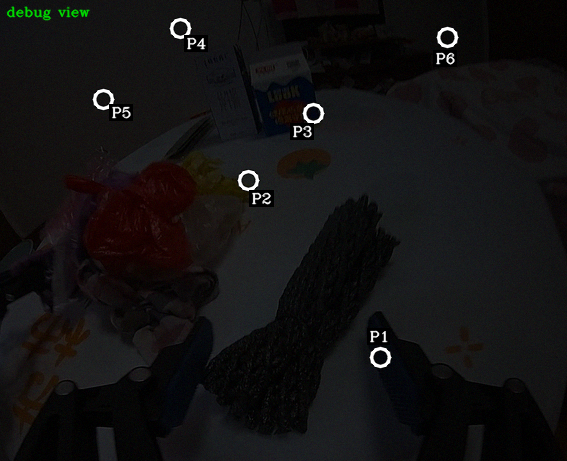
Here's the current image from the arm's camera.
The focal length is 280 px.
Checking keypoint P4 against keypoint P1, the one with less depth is keypoint P1.
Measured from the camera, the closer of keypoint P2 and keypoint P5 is keypoint P2.
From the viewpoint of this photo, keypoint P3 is 32.5 centimeters away.
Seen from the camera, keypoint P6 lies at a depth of 216.5 centimeters.
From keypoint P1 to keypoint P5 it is 217.6 centimeters.
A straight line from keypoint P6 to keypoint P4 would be 275.0 centimeters long.
